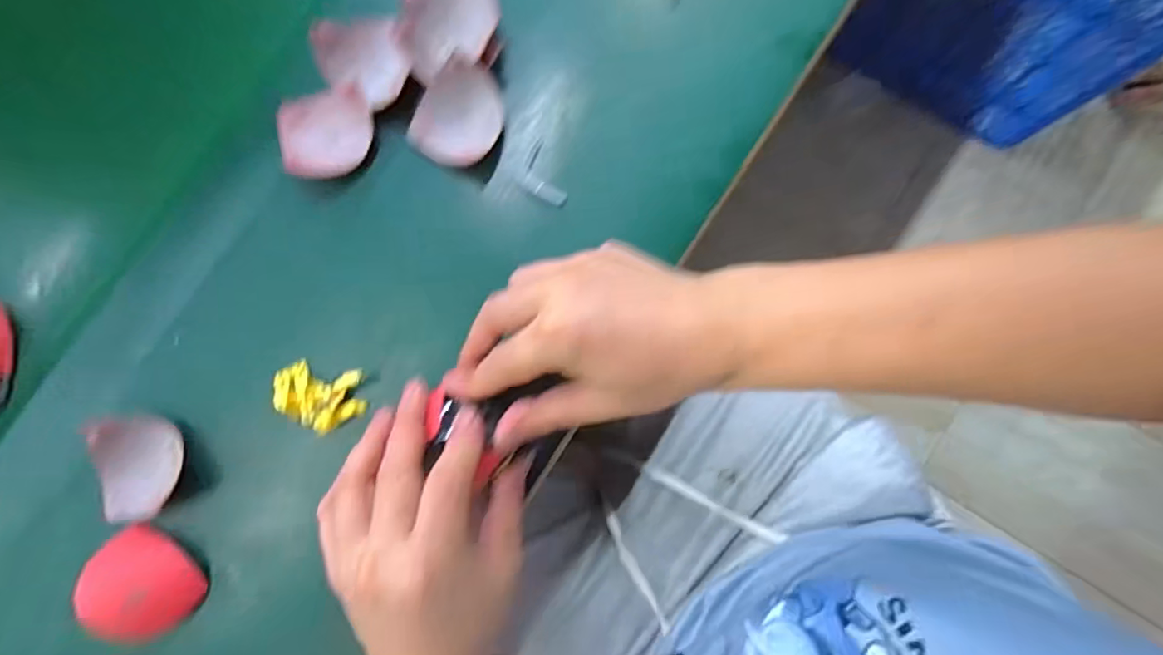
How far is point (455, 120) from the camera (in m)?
0.33
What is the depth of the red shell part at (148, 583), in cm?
30.8
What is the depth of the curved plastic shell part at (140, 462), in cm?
31.6
